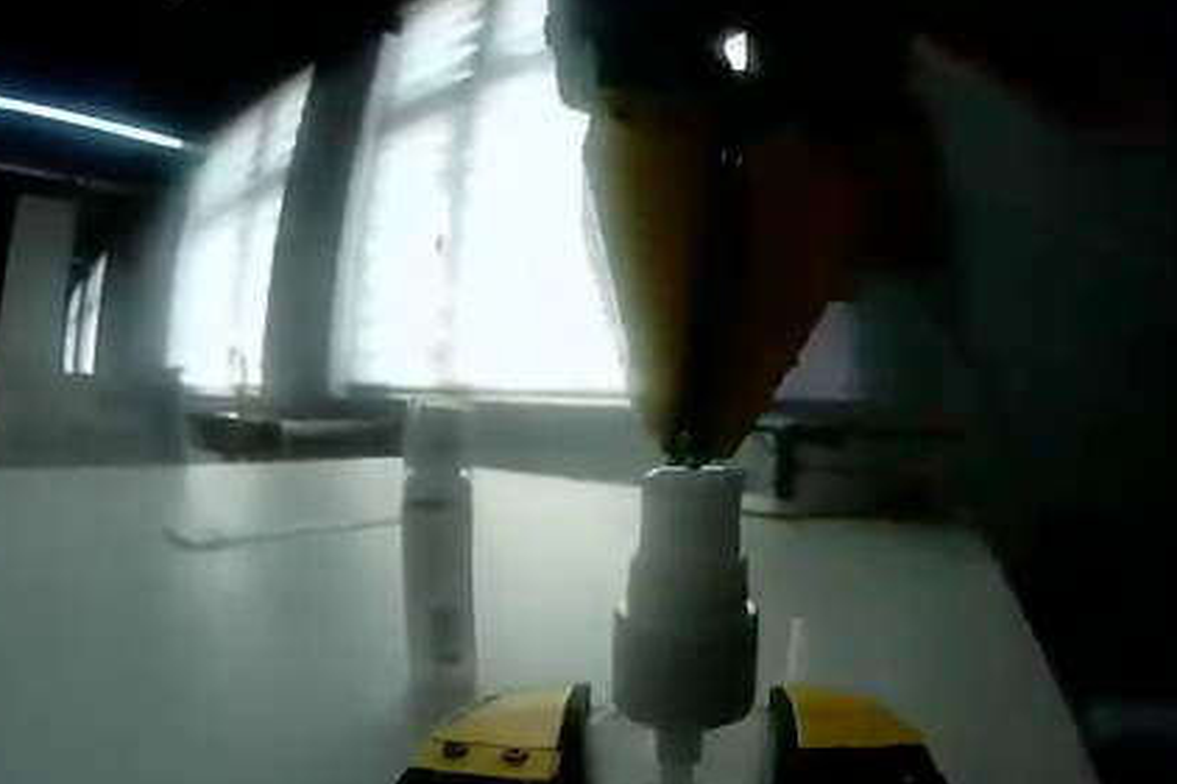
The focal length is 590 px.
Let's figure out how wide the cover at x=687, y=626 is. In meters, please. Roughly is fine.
Approximately 0.02 m.
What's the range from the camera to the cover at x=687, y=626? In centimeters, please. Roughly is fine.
The cover at x=687, y=626 sits about 8 cm away.
